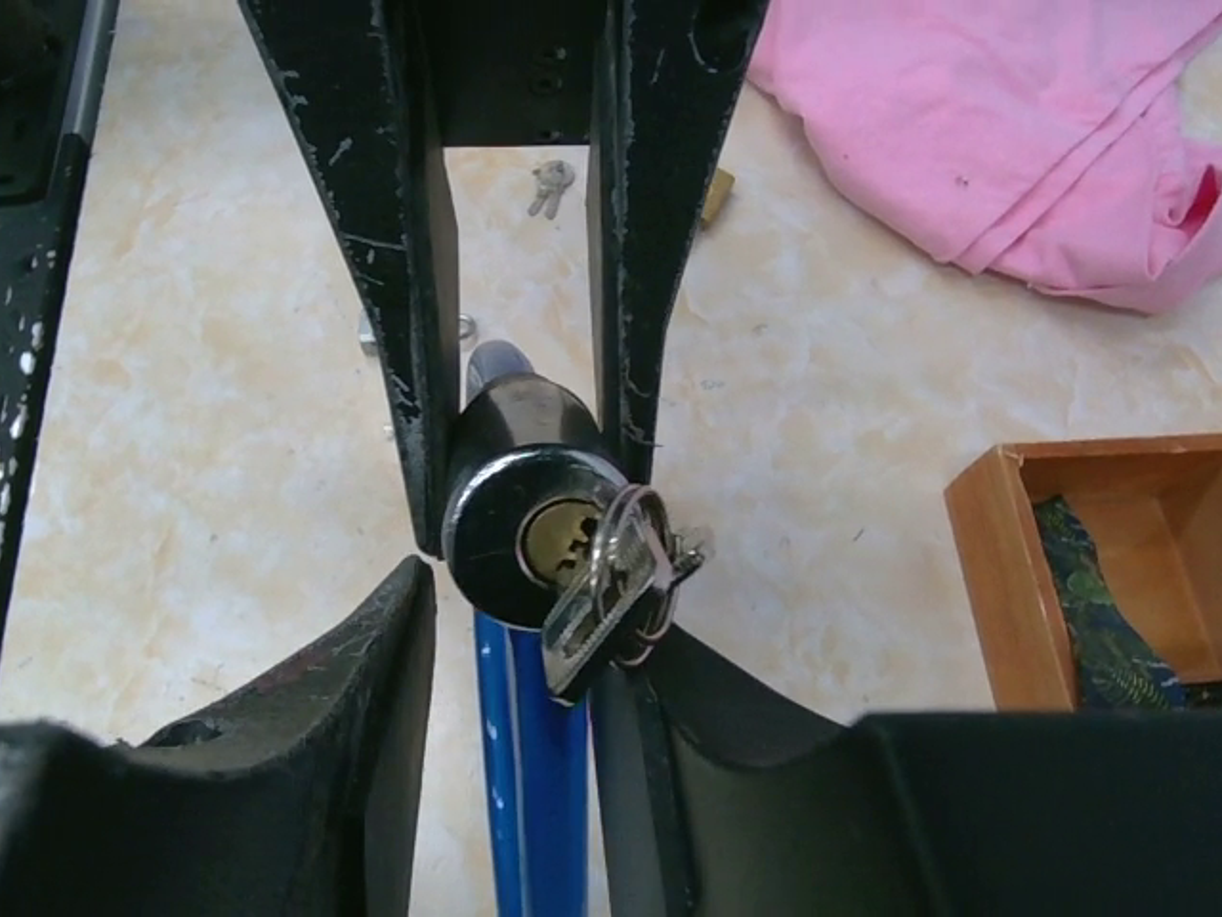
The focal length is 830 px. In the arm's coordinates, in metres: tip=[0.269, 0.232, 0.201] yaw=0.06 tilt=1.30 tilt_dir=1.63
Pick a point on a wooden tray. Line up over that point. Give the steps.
Wooden tray: at (1213, 511)
Where the gripper would land: (515, 578)
Error right in the image ≈ 0.265 m
Error up in the image ≈ 0.070 m
Image right, in the arm's axes = (cos(yaw), sin(yaw)) = (cos(0.06), sin(0.06)) = (0.998, 0.060)
Image up, in the arm's axes = (-sin(yaw), cos(yaw)) = (-0.060, 0.998)
Move = error right * image right + error up * image up = 0.265 * (0.998, 0.060) + 0.070 * (-0.060, 0.998) = (0.260, 0.086) m
New position = tip + move = (0.269, 0.232) + (0.260, 0.086) = (0.529, 0.318) m
Distance to move = sqrt(0.260^2 + 0.086^2) = 0.274 m
Lined up to begin with (within 0.02 m)? 0.274 >= 0.02, so no
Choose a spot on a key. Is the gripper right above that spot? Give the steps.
Key: at (606, 621)
Where the gripper would land: (515, 578)
Error right in the image ≈ 0.012 m
Error up in the image ≈ -0.022 m
Image right, in the arm's axes = (cos(yaw), sin(yaw)) = (cos(0.06), sin(0.06)) = (0.998, 0.060)
Image up, in the arm's axes = (-sin(yaw), cos(yaw)) = (-0.060, 0.998)
Move = error right * image right + error up * image up = 0.012 * (0.998, 0.060) + (-0.022) * (-0.060, 0.998) = (0.013, -0.021) m
New position = tip + move = (0.269, 0.232) + (0.013, -0.021) = (0.282, 0.211) m
Distance to move = sqrt(0.013^2 + (-0.021)^2) = 0.025 m
Lined up (within 0.02 m)? 0.025 >= 0.02, so no
